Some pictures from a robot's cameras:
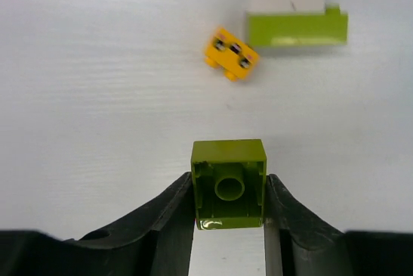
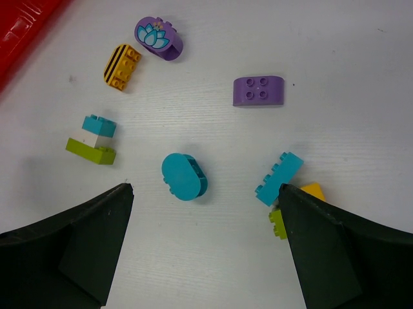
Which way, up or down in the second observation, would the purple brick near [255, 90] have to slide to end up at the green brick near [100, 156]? down
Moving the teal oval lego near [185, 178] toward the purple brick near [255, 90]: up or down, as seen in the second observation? up
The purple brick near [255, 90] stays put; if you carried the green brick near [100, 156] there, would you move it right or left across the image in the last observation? right
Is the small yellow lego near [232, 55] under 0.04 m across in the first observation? Yes.
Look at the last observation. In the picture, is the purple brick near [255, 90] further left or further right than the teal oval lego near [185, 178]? right
